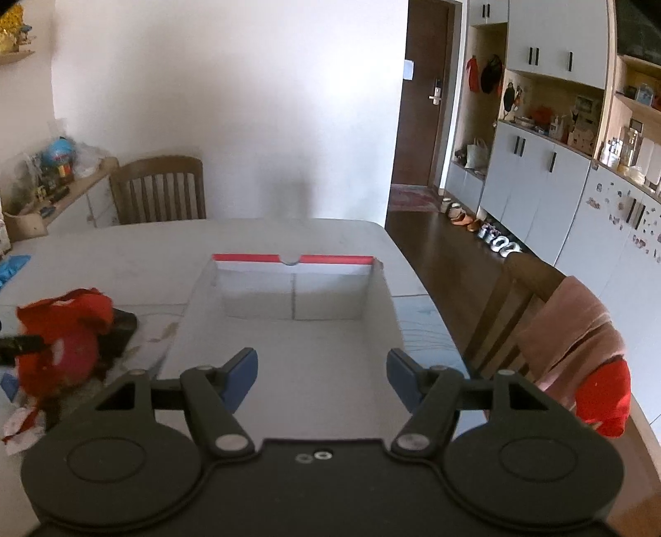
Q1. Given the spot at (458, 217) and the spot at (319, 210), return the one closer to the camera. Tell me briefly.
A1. The spot at (319, 210) sits closer.

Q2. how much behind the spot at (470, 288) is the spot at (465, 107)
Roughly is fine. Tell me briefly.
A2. Looks like 61 centimeters.

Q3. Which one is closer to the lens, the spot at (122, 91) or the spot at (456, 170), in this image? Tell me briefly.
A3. That's the spot at (122, 91).

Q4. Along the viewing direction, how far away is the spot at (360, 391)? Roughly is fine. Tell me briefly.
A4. I'd say 34 centimeters.

